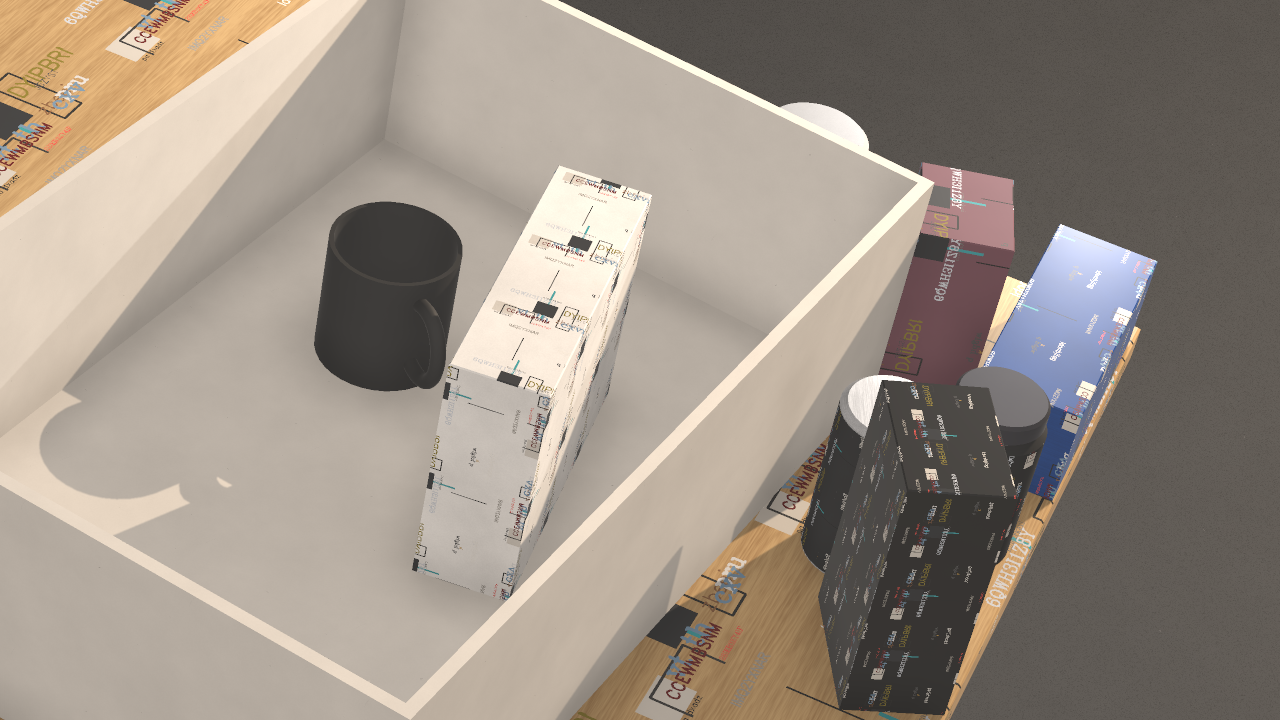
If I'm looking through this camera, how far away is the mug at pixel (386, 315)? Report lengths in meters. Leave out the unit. 1.96
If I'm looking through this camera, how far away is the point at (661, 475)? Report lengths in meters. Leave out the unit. 1.75
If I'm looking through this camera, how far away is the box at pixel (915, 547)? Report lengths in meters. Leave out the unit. 1.78
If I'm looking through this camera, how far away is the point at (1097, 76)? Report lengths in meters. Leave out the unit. 3.90
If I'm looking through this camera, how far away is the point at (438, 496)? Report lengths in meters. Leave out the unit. 1.84
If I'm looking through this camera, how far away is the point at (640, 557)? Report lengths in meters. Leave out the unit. 1.79
